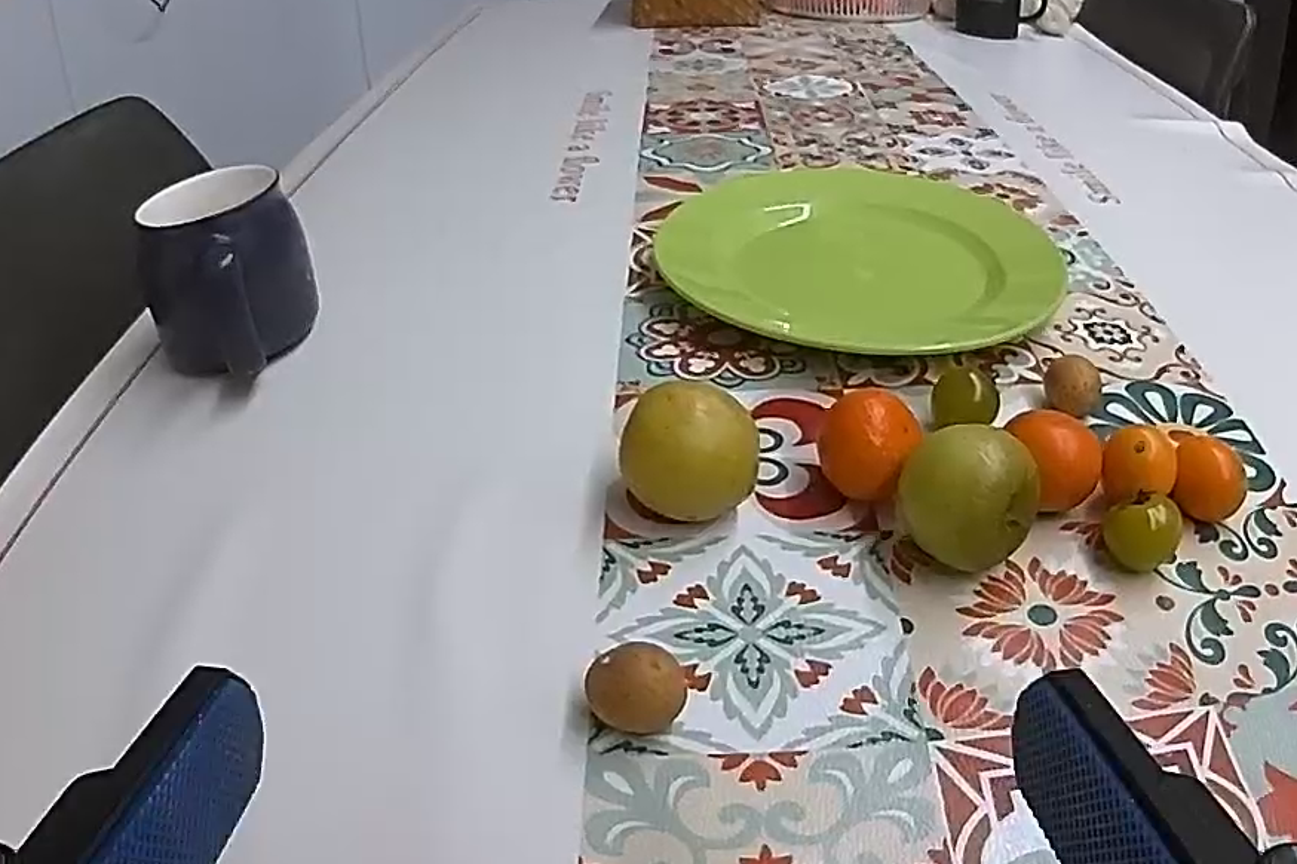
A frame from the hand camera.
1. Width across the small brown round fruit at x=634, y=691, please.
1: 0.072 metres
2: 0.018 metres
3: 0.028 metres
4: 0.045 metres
3
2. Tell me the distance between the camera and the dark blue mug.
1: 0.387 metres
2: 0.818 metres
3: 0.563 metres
1
